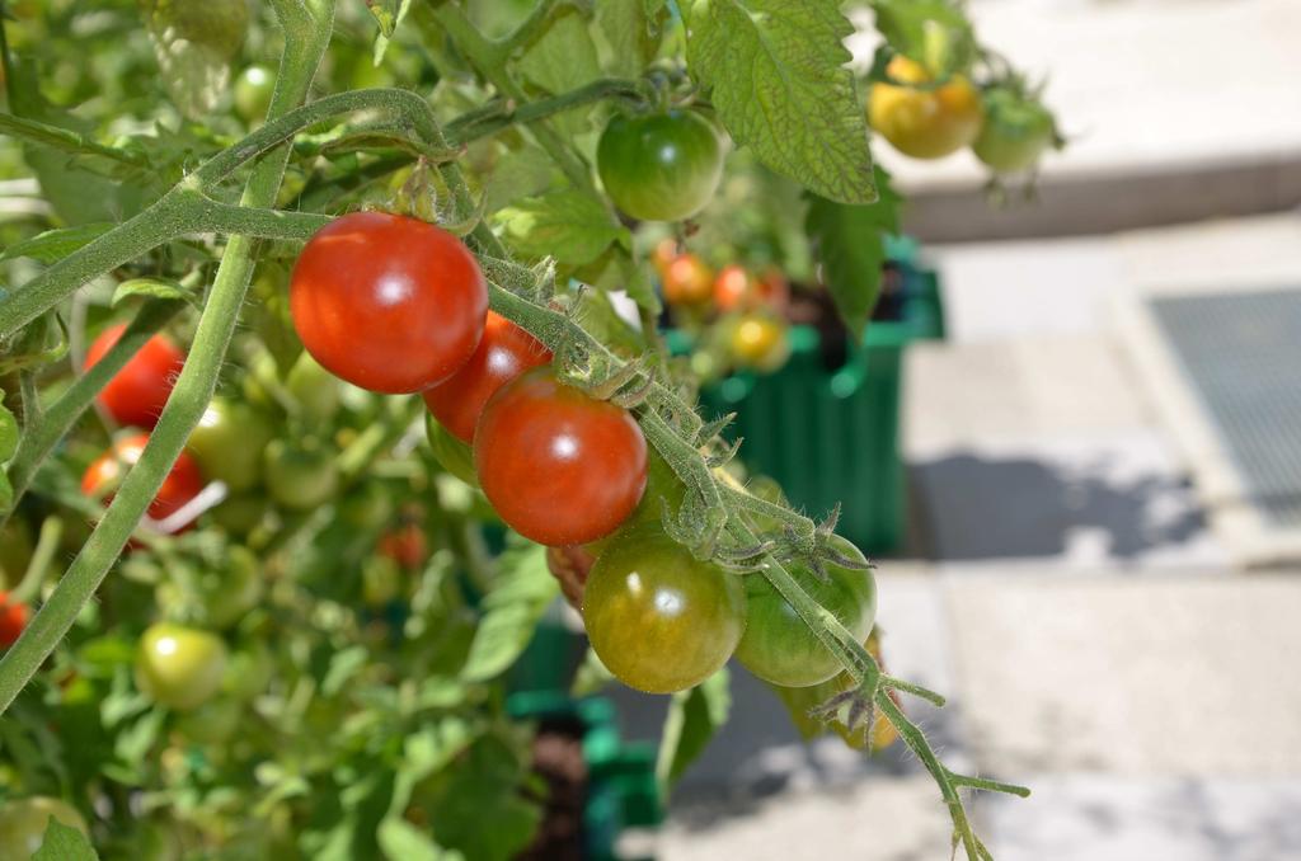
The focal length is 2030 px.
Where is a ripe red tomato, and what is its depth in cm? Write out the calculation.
Position in the image: (388, 301)
Opposite edges: (294, 272), (482, 332)
Span in pixels = sqrt((482 - 294)**2 + (332 - 272)**2) = 197 px
Physical span ~ 3.0 cm
Depth = focal length * physical span / span in pixels = 2030 * 3.0 / 197 = 30.9 cm
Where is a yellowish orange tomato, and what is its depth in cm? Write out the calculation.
Position in the image: (925, 112)
Opposite edges: (870, 95), (980, 128)
Span in pixels = sqrt((980 - 870)**2 + (128 - 95)**2) = 115 px
Physical span ~ 2.7 cm
Depth = focal length * physical span / span in pixels = 2030 * 2.7 / 115 = 47.7 cm
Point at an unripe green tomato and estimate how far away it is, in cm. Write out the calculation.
Position in the image: (661, 612)
Opposite edges: (597, 558), (722, 664)
Span in pixels = sqrt((722 - 597)**2 + (664 - 558)**2) = 164 px
Physical span ~ 2.6 cm
Depth = focal length * physical span / span in pixels = 2030 * 2.6 / 164 = 32.2 cm
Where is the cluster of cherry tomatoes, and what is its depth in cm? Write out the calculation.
Position in the image: (550, 456)
Opposite edges: (316, 238), (821, 681)
Span in pixels = sqrt((821 - 316)**2 + (681 - 238)**2) = 672 px
Physical span ~ 10.5 cm
Depth = focal length * physical span / span in pixels = 2030 * 10.5 / 672 = 31.7 cm
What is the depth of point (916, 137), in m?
0.479
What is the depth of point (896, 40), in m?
0.456
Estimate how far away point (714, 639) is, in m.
0.321
